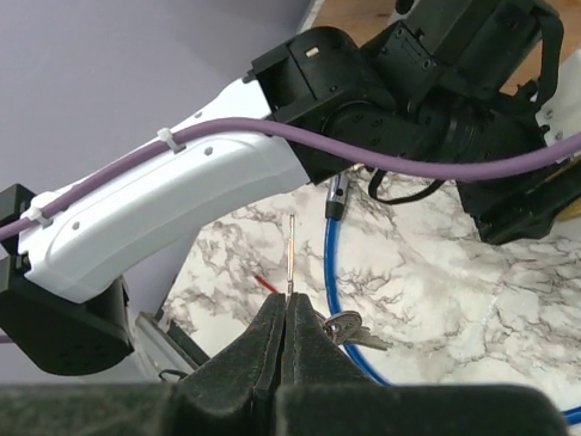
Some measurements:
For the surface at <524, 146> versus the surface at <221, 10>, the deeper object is the surface at <221, 10>.
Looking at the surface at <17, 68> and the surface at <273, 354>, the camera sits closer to the surface at <273, 354>.
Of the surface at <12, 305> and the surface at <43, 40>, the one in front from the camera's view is the surface at <12, 305>.
